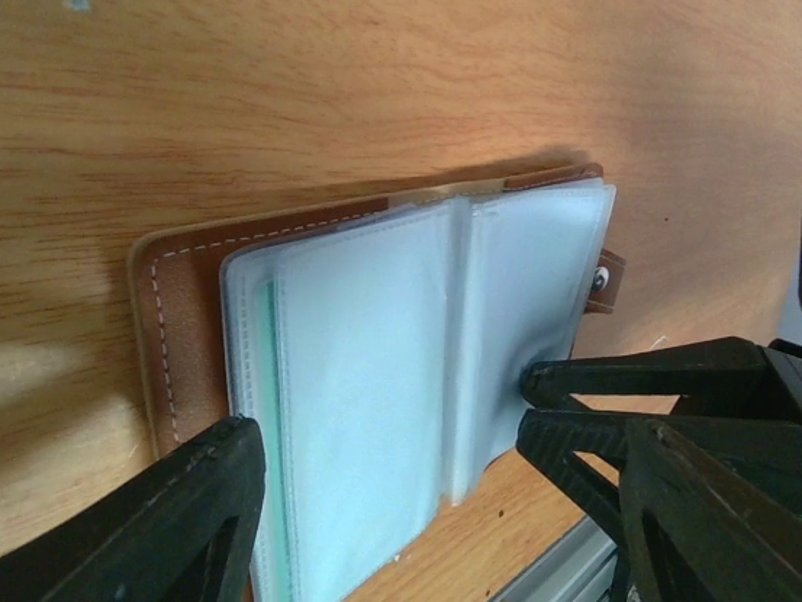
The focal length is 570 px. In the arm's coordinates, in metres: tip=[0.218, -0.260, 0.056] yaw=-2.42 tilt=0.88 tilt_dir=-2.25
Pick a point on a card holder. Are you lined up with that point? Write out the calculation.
Card holder: pixel (382, 337)
Where the gripper would land if lowered vertically: (313, 378)
Error right in the picture: about 0.020 m
Error up in the picture: about 0.001 m
Picture right, in the arm's axes = (cos(yaw), sin(yaw)) = (cos(-2.42), sin(-2.42)) = (-0.751, -0.661)
Picture up, in the arm's axes = (-sin(yaw), cos(yaw)) = (0.661, -0.751)
Move = error right * picture right + error up * picture up = 0.020 * (-0.751, -0.661) + 0.001 * (0.661, -0.751) = (-0.014, -0.014) m
Target = tip + move = (0.218, -0.260) + (-0.014, -0.014) = (0.204, -0.274) m
Length of the move = sqrt((-0.014)^2 + (-0.014)^2) = 0.01980 m
Lined up (within 0.02 m)? 0.01980 < 0.02, so yes
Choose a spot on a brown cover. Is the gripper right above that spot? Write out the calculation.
Brown cover: pixel (173, 261)
Where the gripper would land if lowered vertically: (313, 378)
Error right in the picture: about -0.022 m
Error up in the picture: about 0.029 m
Picture right, in the arm's axes = (cos(yaw), sin(yaw)) = (cos(-2.42), sin(-2.42)) = (-0.751, -0.661)
Picture up, in the arm's axes = (-sin(yaw), cos(yaw)) = (0.661, -0.751)
Move = error right * picture right + error up * picture up = -0.022 * (-0.751, -0.661) + 0.029 * (0.661, -0.751) = (0.036, -0.007) m
Target = tip + move = (0.218, -0.260) + (0.036, -0.007) = (0.254, -0.267) m
Length of the move = sqrt(0.036^2 + (-0.007)^2) = 0.037 m
Lined up (within 0.02 m)? 0.037 >= 0.02, so no
